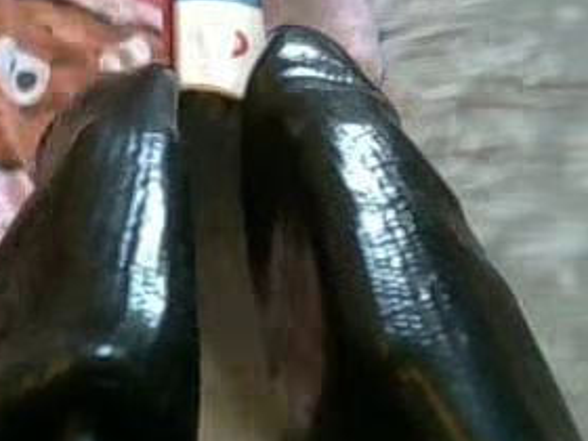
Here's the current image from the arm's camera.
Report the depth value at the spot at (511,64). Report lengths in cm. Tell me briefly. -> That's 66.9 centimeters.
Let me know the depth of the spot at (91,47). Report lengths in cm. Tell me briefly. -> 61.8 centimeters or so.
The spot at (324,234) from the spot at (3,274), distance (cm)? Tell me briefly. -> They're about 2.5 centimeters apart.
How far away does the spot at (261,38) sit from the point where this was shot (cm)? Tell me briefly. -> The camera is 9.5 centimeters from the spot at (261,38).
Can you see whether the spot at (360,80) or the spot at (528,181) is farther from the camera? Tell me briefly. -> The spot at (528,181) is farther.
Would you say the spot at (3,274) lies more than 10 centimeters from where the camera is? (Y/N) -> N.
